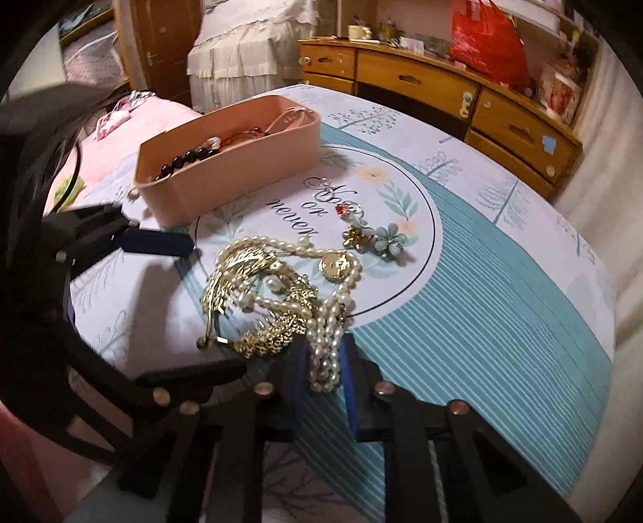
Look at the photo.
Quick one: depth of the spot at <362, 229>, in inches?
6.5 inches
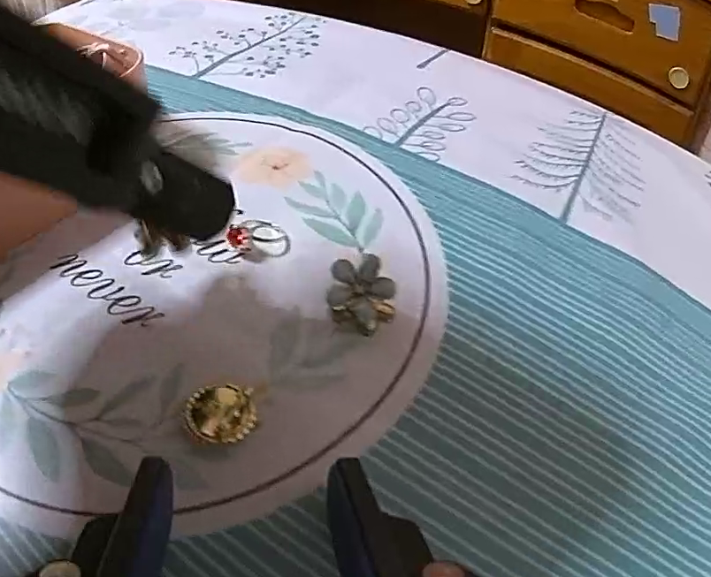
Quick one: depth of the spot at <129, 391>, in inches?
5.6 inches
